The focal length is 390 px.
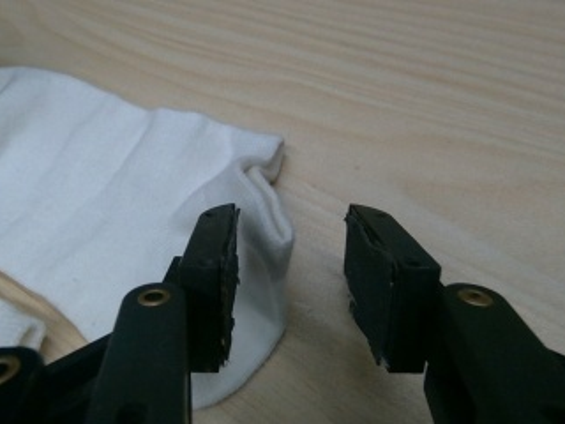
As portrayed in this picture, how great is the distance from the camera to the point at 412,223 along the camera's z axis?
124 mm

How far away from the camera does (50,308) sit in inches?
4.69

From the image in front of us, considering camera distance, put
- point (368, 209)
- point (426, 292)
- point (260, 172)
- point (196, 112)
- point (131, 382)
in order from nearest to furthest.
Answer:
1. point (131, 382)
2. point (426, 292)
3. point (368, 209)
4. point (260, 172)
5. point (196, 112)

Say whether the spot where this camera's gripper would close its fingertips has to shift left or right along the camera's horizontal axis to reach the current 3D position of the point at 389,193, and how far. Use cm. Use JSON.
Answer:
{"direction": "right", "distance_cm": 3.3}

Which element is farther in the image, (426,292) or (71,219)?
(71,219)

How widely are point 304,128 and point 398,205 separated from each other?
0.046 metres

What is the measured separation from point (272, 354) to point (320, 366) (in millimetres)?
13

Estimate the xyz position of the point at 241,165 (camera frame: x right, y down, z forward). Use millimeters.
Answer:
(-13, -15, 119)

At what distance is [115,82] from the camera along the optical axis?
6.70 inches

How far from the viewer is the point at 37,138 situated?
0.148 m

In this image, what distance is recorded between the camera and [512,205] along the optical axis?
124 mm

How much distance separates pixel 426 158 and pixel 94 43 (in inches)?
6.56

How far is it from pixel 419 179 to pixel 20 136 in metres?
0.154

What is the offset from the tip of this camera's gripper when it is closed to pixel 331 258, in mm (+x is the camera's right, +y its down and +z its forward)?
(13, 8, 7)

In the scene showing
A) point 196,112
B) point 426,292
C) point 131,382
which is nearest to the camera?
point 131,382

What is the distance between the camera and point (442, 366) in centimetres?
6.7

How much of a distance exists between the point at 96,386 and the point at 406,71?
0.154 m

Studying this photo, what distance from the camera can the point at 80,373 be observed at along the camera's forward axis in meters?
0.059

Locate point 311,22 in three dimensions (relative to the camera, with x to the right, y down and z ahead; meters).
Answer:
(0.013, -0.088, 0.178)

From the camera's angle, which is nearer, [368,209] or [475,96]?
[368,209]

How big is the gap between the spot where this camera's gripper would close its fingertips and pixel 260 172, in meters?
0.022

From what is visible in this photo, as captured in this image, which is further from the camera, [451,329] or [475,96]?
[475,96]

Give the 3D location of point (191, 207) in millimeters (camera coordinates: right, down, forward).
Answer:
(-27, -1, 113)

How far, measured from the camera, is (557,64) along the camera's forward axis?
152mm

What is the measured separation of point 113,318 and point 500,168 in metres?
0.128

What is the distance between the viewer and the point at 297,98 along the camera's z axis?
155 mm

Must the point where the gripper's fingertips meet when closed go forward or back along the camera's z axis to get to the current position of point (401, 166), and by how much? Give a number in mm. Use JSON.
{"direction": "forward", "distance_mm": 22}
